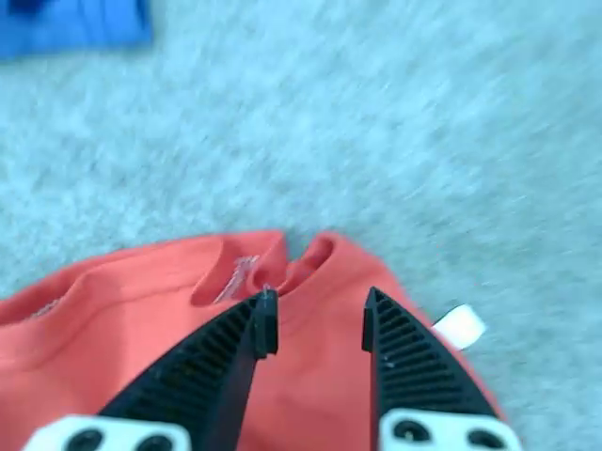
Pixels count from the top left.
which farther the surface at (253,239) or the surface at (564,433): the surface at (564,433)
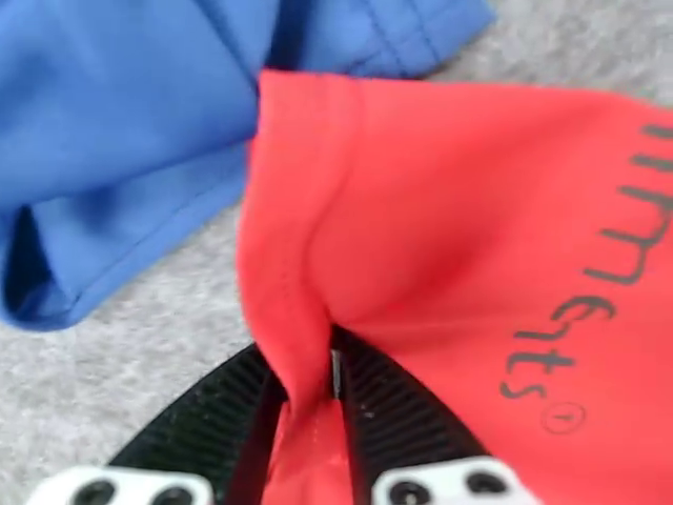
which farther the surface at (358,46) or the surface at (564,344): the surface at (564,344)
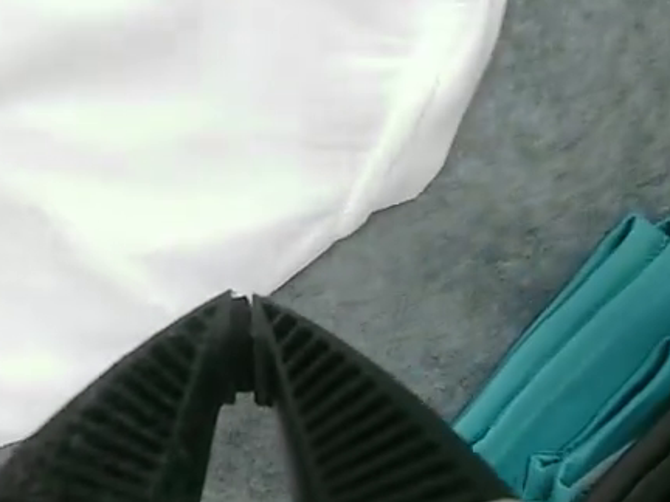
which farther the surface at (82,247) or the surface at (588,392): the surface at (588,392)
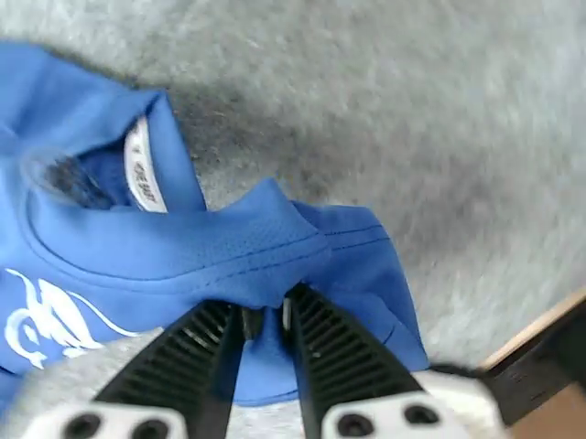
which farther the surface at (334,130) or the surface at (106,399): the surface at (334,130)
